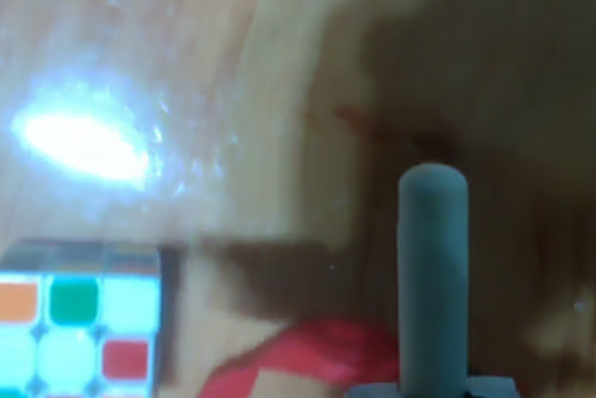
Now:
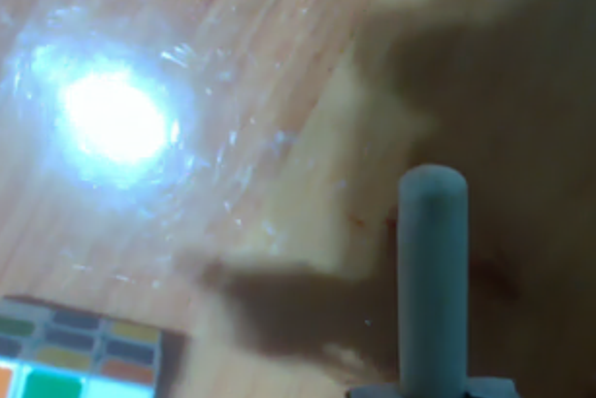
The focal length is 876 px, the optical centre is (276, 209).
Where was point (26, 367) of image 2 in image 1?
[48, 279]
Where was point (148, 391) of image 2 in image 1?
[155, 279]
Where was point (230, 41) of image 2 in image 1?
out of view
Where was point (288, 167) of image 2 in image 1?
[240, 80]
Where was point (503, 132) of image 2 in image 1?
[420, 12]
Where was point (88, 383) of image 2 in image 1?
[103, 282]
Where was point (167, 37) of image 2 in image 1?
out of view
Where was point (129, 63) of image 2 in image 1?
[82, 15]
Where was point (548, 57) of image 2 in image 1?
out of view
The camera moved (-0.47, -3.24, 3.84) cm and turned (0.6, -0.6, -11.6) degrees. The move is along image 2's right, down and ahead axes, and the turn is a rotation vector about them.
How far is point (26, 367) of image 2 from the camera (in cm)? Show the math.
Match in image 1: (48, 279)
Lens distortion: small
Corrected for the turn = (48, 279) rotated by (-0.6, 0.6, 11.6) degrees = (47, 242)
Disparity in y = 242 - 367 = -125 px
Pixels from centre = 242 - 209 = 33 px
Depth = (focal length * move down - pixels from centre * move ahead) / disparity = (876 * (-3.24) - 33 * 3.84) / (-125) = (-2838.24 - 126.72) / (-125) = -2964.96 / (-125) = 23.7 cm
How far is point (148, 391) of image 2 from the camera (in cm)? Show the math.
Match in image 1: (155, 279)
Lens distortion: small
Corrected for the turn = (155, 279) rotated by (-0.6, 0.6, 11.6) degrees = (152, 263)
Disparity in y = 263 - 391 = -128 px
Pixels from centre = 263 - 209 = 54 px
Depth = (focal length * move down - pixels from centre * move ahead) / disparity = (876 * (-3.24) - 54 * 3.84) / (-128) = (-2838.24 - 207.36) / (-128) = -3045.6 / (-128) = 23.8 cm
